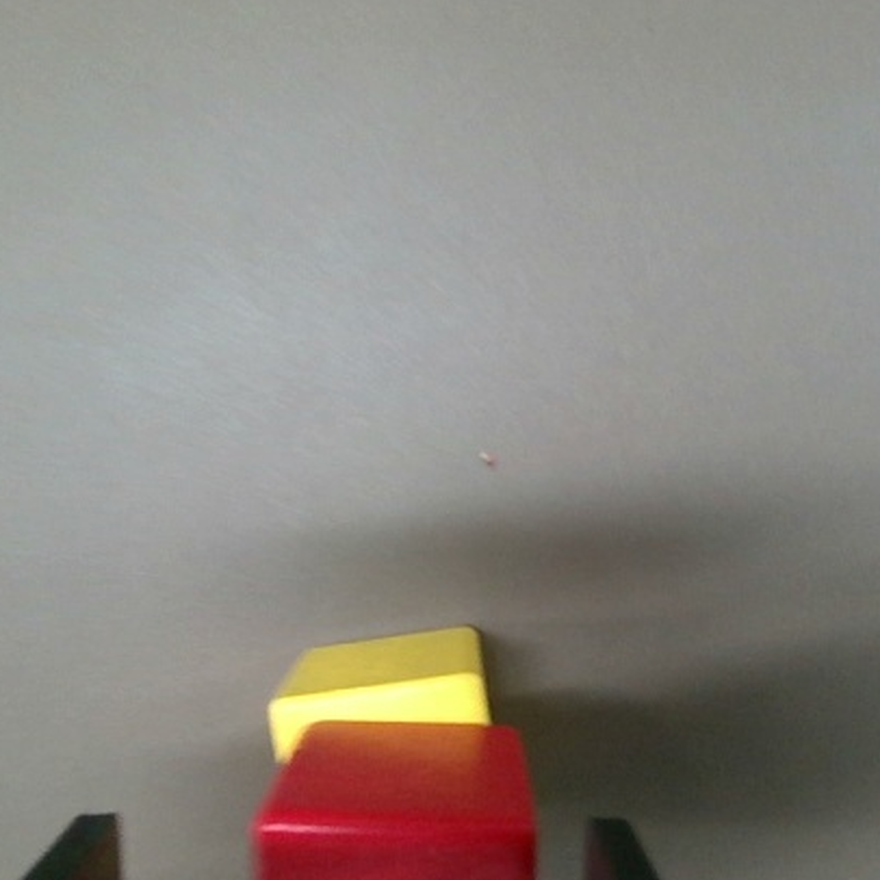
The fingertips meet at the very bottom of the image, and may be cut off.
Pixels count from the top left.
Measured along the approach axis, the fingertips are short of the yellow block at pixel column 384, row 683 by 4.2 cm.
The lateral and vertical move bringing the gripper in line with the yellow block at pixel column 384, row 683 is 0.5 cm to the right and 2.0 cm up.
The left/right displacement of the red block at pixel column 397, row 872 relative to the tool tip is 0.9 cm to the right.
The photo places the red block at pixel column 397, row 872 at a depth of 14.6 cm.
